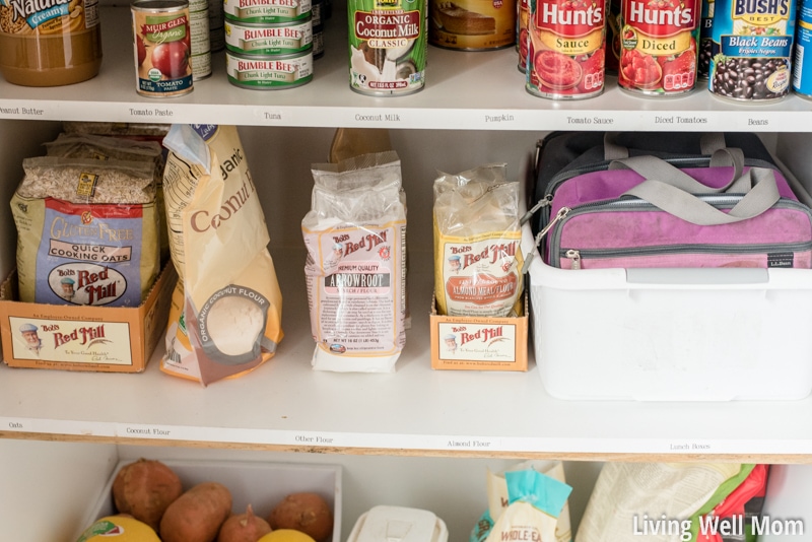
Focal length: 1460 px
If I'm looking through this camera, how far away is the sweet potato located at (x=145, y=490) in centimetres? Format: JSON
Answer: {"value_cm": 169}
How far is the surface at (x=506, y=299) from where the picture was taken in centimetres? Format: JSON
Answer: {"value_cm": 141}
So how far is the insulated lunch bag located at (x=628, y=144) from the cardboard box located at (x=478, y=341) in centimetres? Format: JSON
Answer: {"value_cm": 26}
